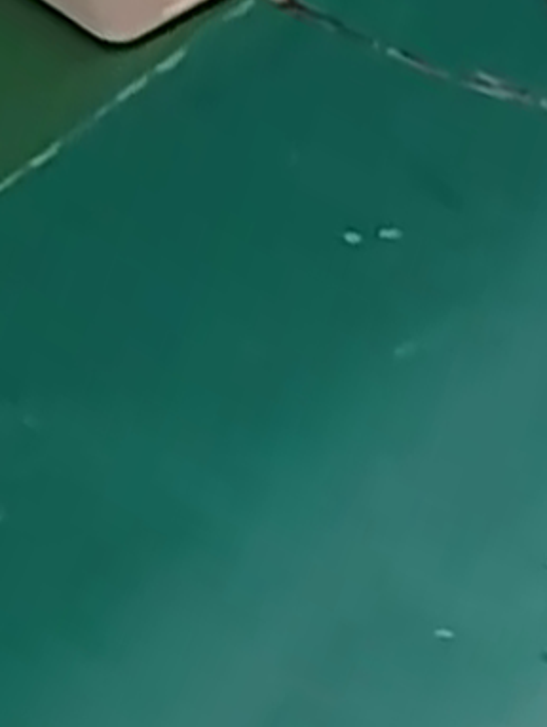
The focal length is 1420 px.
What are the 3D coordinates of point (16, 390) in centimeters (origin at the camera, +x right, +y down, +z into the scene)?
(-7.9, 0.9, 44.3)

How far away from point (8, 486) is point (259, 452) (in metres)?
0.074

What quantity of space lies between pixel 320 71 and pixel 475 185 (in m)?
0.090

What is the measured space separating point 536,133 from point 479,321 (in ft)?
0.324

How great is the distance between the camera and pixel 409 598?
37.3cm

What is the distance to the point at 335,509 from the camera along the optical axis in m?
0.397

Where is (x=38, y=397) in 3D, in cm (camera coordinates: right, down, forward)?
(-7.1, 1.1, 43.9)

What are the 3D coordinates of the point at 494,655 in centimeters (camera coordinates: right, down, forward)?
(5.7, 7.5, 36.0)

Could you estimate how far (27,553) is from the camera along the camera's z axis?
1.304 feet

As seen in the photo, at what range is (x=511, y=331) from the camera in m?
0.437

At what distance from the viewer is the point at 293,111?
532mm

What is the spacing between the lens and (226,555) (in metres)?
0.387

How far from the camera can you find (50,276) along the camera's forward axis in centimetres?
47.9

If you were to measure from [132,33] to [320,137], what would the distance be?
111mm

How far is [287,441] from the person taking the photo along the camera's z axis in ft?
1.379

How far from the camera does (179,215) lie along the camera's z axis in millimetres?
497

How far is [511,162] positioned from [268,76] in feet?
0.341

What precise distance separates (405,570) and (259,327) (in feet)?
0.364
